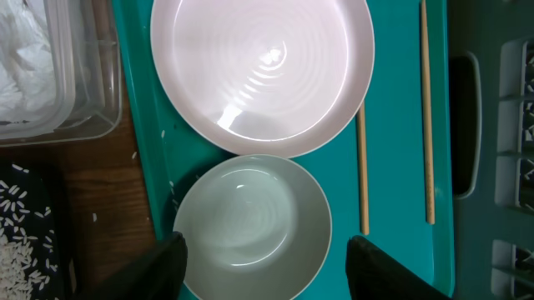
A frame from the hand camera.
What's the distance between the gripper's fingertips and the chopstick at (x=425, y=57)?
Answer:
approx. 11.1 inches
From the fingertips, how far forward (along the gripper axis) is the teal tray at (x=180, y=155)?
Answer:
approx. 5.1 inches
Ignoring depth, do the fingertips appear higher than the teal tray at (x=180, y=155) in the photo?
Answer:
no
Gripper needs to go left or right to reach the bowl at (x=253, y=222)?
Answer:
left
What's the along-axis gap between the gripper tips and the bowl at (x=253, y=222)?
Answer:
approx. 4.7 inches
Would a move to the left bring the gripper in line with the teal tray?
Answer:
yes
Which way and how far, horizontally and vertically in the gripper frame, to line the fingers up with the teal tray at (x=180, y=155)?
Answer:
2.8 inches left, 1.2 inches down
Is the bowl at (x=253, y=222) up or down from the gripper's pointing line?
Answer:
down
